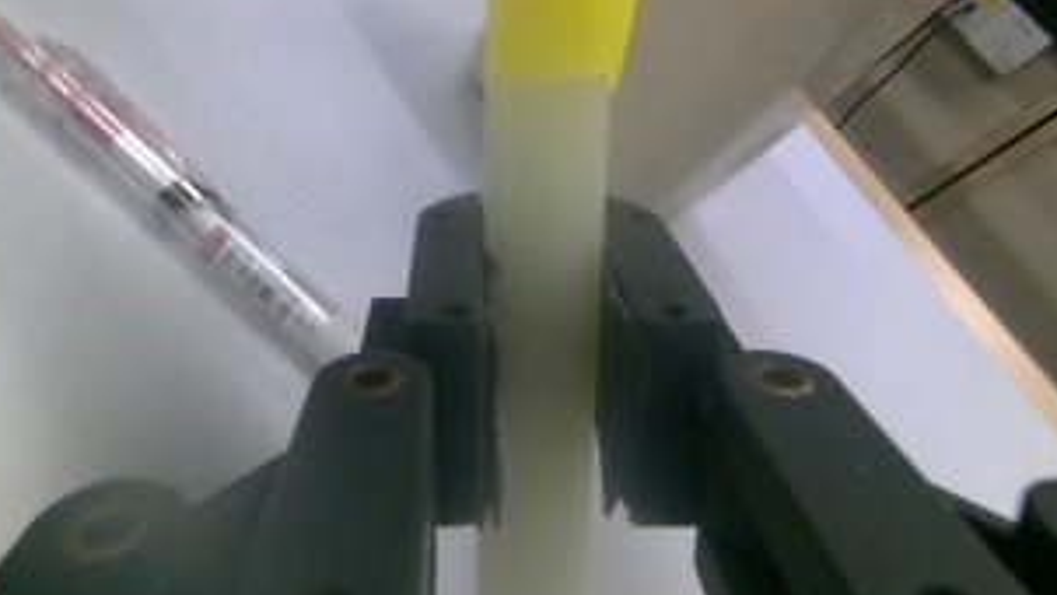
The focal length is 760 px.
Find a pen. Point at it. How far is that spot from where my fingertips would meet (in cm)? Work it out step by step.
Where the fingertips would meet: pixel (527, 256), depth ≈ 11.2 cm
Pen: pixel (75, 96), depth ≈ 15.6 cm
Forward = object depth - fingertip depth = 15.6 - 11.2 = 4.4 cm
Right of the fingertips ≈ -9.0 cm
Down from the fingertips ≈ -3.0 cm
Distance = √(forward² + right² + down²) = √(4.4² + (-9.0)² + (-3.0)²) = 10.5 cm
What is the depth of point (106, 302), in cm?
14.3
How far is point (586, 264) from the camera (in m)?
0.086
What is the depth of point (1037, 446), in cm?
31.3
